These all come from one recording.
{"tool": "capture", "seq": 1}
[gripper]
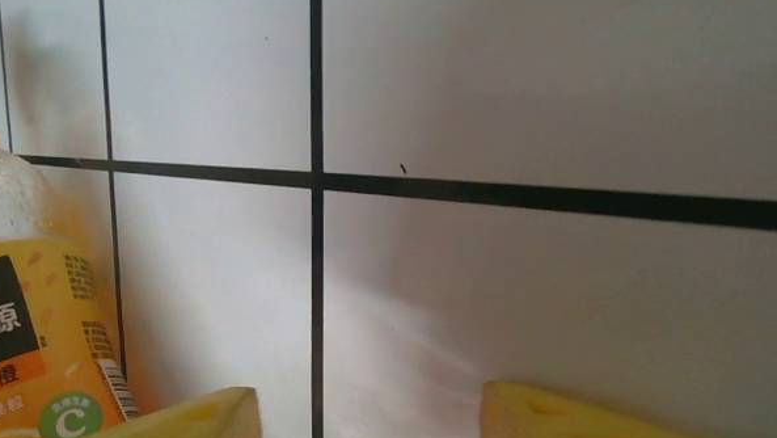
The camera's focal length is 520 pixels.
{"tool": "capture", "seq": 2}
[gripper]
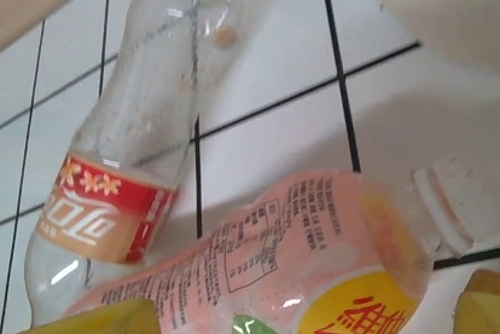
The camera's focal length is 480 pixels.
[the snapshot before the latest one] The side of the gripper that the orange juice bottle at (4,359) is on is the left.
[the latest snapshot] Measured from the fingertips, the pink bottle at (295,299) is 53 mm away.
